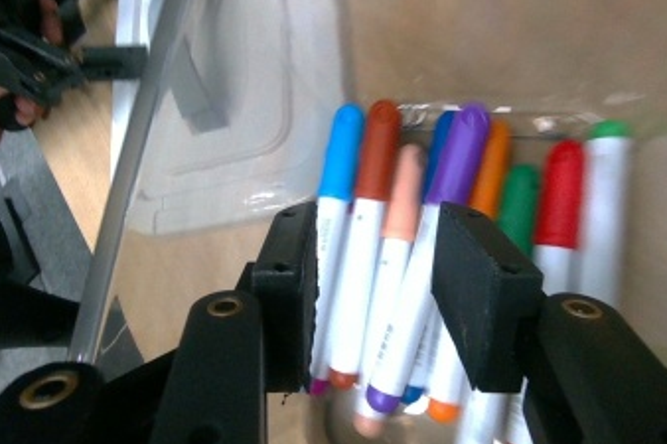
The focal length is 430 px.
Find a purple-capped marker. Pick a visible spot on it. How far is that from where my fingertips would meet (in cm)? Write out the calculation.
Where the fingertips would meet: at (368, 245), depth: about 11.2 cm
Purple-capped marker: at (462, 156), depth: about 18.3 cm
Ahead = object depth - fingertip depth = 18.3 - 11.2 = 7.1 cm
Right of the fingertips: about 4.6 cm
Down from the fingertips: about -3.4 cm
Total distance = sqrt(ahead^2 + right^2 + down^2) = sqrt(7.1^2 + 4.6^2 + (-3.4)^2) = 9.1 cm
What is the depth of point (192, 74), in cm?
24.2
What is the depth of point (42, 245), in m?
1.24
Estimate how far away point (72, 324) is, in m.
0.48
